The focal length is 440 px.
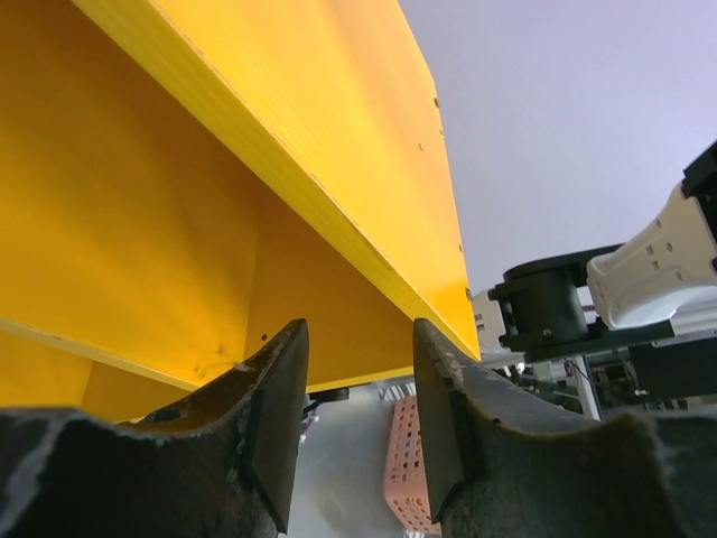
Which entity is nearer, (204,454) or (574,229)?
(204,454)

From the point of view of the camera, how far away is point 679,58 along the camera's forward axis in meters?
0.57

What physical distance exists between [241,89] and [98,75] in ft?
0.65

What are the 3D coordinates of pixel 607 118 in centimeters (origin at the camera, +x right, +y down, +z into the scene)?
(36.0, -22.3, 64.3)

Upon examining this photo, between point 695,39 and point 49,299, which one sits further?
point 695,39

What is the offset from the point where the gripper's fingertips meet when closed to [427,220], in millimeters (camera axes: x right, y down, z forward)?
(33, -43, 69)

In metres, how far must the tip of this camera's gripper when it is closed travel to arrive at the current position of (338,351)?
0.12

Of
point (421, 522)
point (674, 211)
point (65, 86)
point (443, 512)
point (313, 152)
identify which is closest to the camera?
point (443, 512)

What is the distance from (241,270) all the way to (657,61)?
61.5 centimetres

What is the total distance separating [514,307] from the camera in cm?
41.8

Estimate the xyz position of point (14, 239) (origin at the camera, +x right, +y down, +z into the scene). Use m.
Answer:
(-0.149, -0.012, 0.184)

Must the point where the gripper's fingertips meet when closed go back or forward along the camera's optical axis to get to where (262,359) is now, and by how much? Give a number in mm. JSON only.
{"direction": "back", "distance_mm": 45}

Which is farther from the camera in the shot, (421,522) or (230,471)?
(421,522)

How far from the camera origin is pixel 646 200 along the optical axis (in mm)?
758

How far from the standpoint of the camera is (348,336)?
10.49 inches

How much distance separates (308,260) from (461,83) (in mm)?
450

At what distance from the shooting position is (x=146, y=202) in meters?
0.25

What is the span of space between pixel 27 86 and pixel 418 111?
0.22 meters

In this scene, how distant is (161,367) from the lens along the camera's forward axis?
23.4 centimetres

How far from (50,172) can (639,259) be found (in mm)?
358

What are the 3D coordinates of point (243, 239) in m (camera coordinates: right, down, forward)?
(-0.090, -0.021, 0.322)

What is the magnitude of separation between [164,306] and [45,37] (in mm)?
147

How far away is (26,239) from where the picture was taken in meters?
0.19

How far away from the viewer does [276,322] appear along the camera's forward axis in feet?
0.97

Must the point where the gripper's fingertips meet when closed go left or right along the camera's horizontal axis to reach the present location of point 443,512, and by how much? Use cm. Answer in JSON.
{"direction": "right", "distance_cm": 1.9}

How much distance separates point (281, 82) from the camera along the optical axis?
11.4cm

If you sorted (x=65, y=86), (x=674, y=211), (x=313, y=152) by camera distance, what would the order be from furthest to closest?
(x=674, y=211)
(x=65, y=86)
(x=313, y=152)
